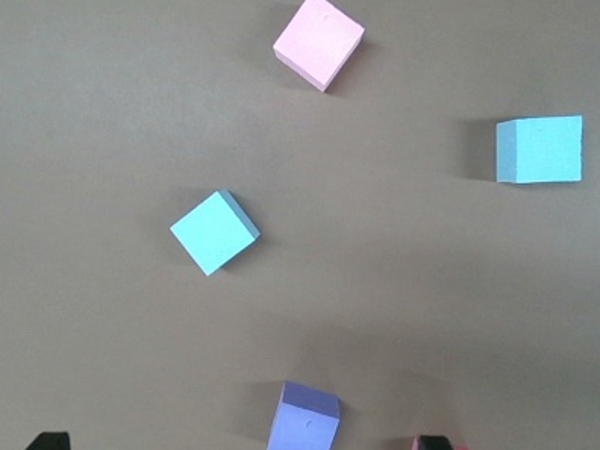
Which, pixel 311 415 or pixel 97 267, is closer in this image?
pixel 311 415

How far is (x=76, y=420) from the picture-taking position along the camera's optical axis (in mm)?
653

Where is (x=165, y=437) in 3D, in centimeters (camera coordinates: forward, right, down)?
(65.2, -15.2, 24.1)

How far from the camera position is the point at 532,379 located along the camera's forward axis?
63.4 cm

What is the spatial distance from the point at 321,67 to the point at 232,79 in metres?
0.109

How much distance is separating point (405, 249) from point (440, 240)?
3.7 cm

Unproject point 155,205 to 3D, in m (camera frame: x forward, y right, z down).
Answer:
(0.628, -0.156, -0.021)

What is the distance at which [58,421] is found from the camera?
654 mm

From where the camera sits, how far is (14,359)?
649mm

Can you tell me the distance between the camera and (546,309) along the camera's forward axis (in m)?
0.626

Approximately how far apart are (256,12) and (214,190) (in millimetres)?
187

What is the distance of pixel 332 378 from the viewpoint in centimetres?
64.0

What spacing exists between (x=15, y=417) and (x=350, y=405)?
15.14 inches

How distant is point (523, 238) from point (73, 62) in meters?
0.507

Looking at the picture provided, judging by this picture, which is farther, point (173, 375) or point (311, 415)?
point (173, 375)

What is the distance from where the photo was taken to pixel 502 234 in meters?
0.620

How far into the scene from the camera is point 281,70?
612mm

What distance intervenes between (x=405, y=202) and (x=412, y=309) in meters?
0.115

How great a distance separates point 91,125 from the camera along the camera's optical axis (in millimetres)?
622

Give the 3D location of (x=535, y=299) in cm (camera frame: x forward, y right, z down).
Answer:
(62.5, 24.9, 7.9)
